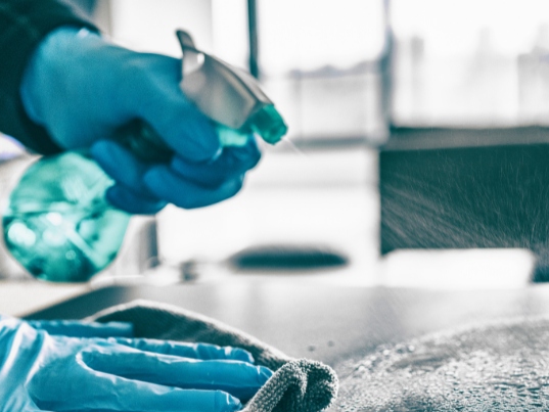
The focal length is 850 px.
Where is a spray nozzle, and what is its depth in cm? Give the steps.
Pixel: (227, 93)
Opposite edges: (176, 33), (281, 137)
Apparent size = √((281 − 176)² + (137 − 33)²) = 148 px
Actual size ≈ 9.5 cm
Distance = focal length × actual size ÷ apparent size = 850 × 9.5 ÷ 148 = 54.6 cm
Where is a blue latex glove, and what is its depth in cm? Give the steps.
Pixel: (119, 97)
Opposite edges: (35, 52), (233, 193)
Apparent size = √((233 − 35)² + (193 − 52)²) = 243 px
Actual size ≈ 17.7 cm
Distance = focal length × actual size ÷ apparent size = 850 × 17.7 ÷ 243 = 61.9 cm
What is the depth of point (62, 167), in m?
0.628
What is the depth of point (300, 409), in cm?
49.2
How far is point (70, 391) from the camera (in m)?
0.491
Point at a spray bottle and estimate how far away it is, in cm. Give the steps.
Pixel: (78, 184)
Opposite edges: (14, 256), (254, 78)
Apparent size = √((254 − 14)² + (256 − 78)²) = 299 px
Actual size ≈ 22.0 cm
Distance = focal length × actual size ÷ apparent size = 850 × 22.0 ÷ 299 = 62.5 cm
